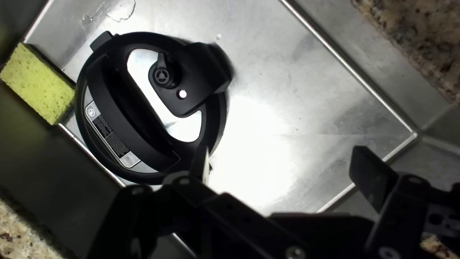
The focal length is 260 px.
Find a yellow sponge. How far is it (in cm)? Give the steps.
Pixel: (39, 84)
Endpoints: (10, 56), (69, 110)
Apparent size = √((69 - 10)² + (110 - 56)²) = 80 px
Real size ≈ 12.2 cm
Distance from the camera = focal length · real size / apparent size = 260 · 12.2 / 80 = 39.6 cm
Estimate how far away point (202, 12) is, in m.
0.374
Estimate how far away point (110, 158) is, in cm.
38.6
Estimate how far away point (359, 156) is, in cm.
15.1
